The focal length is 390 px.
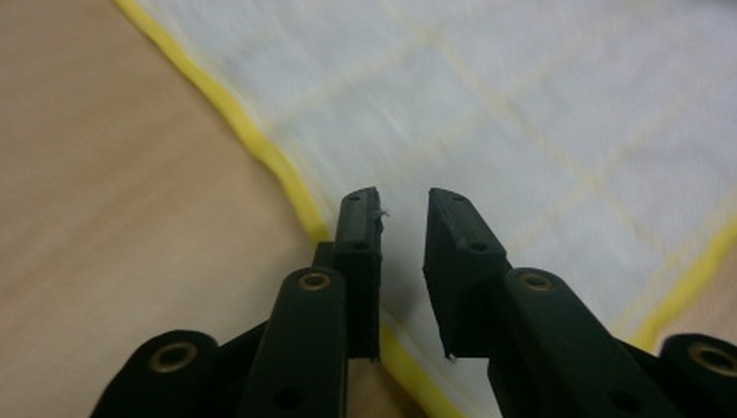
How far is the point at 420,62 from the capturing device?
0.164 metres

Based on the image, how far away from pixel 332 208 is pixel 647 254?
10.4cm

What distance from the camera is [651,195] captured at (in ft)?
0.439

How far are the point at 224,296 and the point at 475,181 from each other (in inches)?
3.62

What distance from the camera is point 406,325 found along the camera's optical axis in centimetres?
9.9

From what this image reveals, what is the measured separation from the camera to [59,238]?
0.126 metres

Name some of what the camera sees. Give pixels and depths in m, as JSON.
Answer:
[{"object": "cloth", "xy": [523, 103], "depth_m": 0.153}]

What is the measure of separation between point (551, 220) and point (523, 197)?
0.039 ft

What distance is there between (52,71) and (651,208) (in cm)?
24.0

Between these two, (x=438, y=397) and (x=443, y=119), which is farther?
(x=443, y=119)

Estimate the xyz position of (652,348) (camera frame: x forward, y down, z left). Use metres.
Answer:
(0.111, 0.040, -0.083)

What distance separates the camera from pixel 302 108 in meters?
0.152

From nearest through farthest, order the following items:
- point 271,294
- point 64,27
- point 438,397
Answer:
1. point 438,397
2. point 271,294
3. point 64,27

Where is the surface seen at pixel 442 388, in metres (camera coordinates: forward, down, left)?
(0.092, 0.043, -0.018)

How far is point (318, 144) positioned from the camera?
0.144 metres

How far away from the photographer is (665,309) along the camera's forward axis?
116mm

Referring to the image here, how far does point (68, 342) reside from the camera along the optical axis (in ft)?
0.364

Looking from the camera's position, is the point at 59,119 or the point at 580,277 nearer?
the point at 580,277
